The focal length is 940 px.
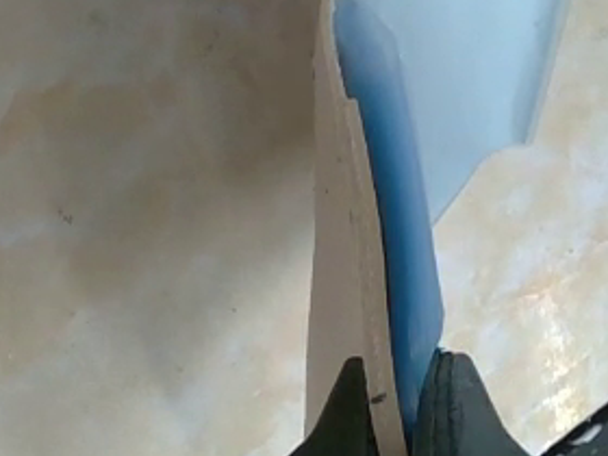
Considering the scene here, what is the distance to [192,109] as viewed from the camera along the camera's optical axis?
0.225m

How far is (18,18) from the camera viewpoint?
0.199 m

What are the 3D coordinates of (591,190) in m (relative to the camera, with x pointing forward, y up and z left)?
(0.307, 0.013, -0.097)

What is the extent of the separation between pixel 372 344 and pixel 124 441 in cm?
13.4

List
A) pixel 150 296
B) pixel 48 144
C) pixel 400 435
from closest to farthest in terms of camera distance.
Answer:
pixel 400 435
pixel 48 144
pixel 150 296

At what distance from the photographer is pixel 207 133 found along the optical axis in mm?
228

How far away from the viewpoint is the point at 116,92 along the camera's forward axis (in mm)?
214

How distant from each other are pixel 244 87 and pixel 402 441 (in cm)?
13.4

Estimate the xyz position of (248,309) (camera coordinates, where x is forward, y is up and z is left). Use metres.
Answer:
(0.246, -0.021, 0.013)

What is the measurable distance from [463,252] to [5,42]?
0.144 m

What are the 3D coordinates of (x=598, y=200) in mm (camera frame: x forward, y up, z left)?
(310, 9, -100)

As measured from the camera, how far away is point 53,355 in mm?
221

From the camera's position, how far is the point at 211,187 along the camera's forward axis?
0.760 feet

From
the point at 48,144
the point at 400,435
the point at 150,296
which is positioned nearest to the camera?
the point at 400,435

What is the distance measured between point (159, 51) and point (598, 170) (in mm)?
160

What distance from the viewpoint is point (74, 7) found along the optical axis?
0.672ft

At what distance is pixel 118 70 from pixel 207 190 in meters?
0.036

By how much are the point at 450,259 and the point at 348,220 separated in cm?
15.7

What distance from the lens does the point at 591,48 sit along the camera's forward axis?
29.1 centimetres

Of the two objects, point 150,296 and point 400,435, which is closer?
point 400,435

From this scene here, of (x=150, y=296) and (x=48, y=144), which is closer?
(x=48, y=144)

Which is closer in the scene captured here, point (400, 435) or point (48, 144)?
point (400, 435)

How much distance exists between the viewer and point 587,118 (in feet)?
0.973
